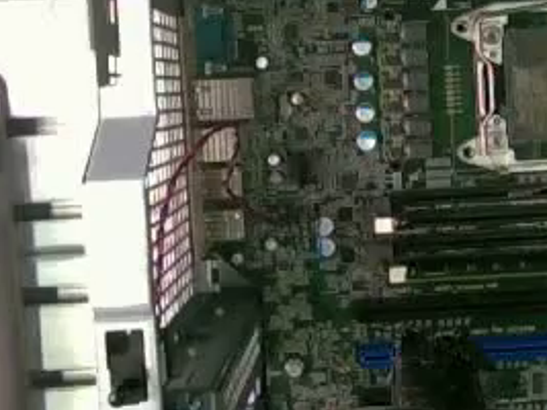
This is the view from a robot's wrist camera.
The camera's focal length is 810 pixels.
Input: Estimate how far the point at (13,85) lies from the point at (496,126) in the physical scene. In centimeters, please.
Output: 22.4 cm.
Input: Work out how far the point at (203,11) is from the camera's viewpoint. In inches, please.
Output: 13.8 in.
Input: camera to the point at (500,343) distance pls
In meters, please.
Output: 0.360 m.
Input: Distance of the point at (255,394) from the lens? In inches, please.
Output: 13.7 in.
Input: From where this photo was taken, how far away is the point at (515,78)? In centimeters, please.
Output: 34.3 cm.
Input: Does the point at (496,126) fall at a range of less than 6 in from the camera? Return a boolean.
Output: False
